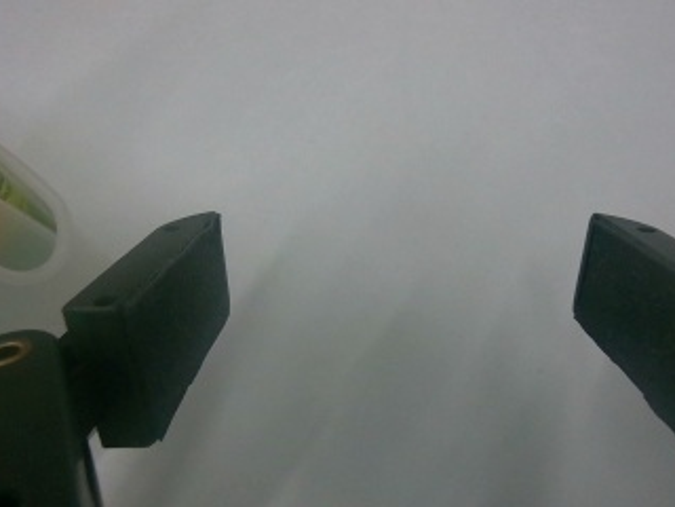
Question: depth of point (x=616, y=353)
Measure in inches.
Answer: The camera is 3.3 inches from point (x=616, y=353).

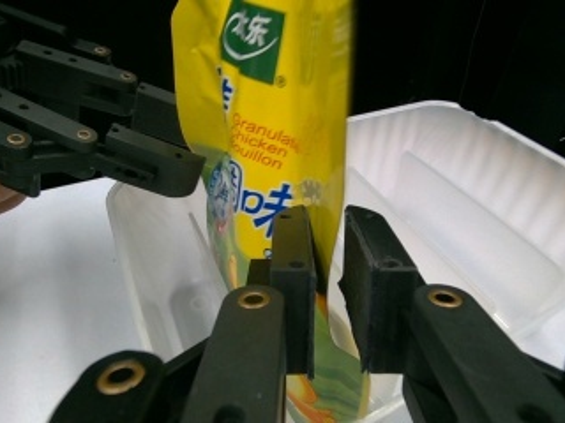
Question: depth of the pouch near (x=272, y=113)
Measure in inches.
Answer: The camera is 5.2 inches from the pouch near (x=272, y=113).

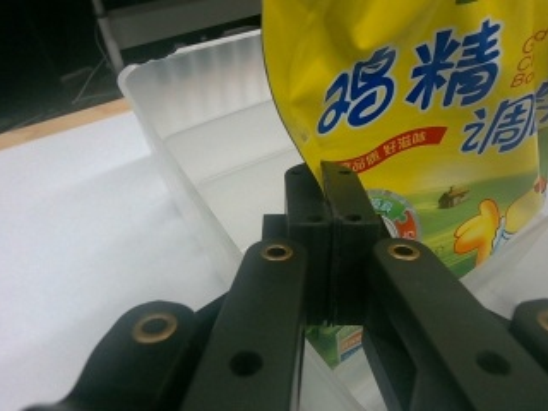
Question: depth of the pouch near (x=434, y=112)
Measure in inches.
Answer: The camera is 4.2 inches from the pouch near (x=434, y=112).

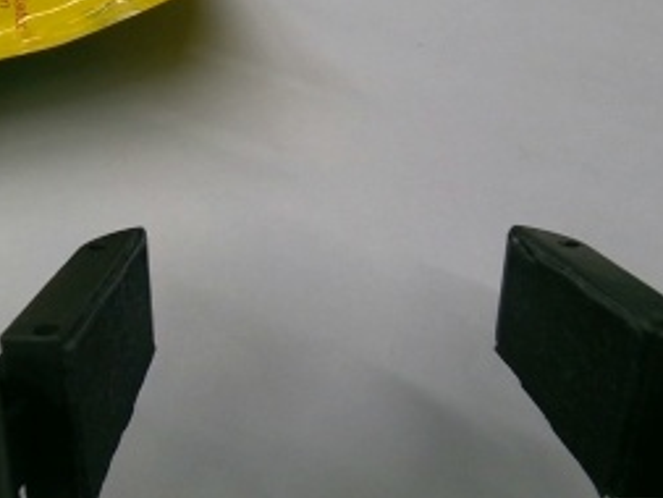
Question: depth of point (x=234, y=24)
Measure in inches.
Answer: The camera is 7.9 inches from point (x=234, y=24).

